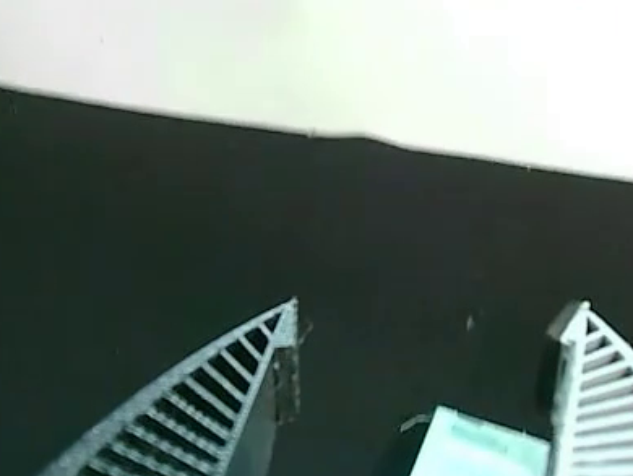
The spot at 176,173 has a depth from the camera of 0.518 m.
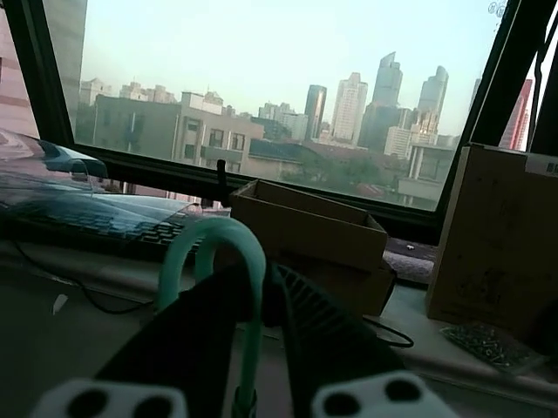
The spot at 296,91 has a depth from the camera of 0.797 m.
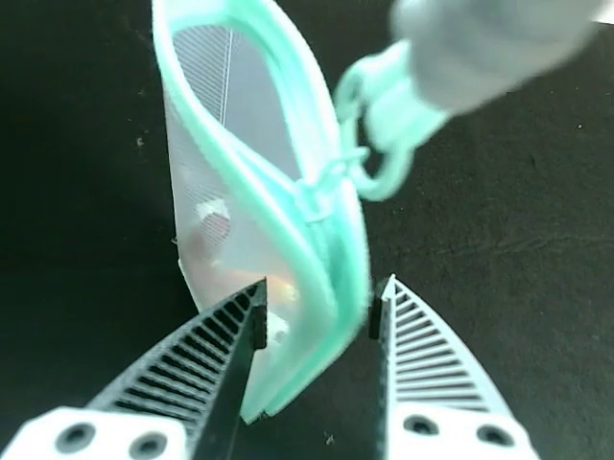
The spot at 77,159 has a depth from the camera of 0.303 m.
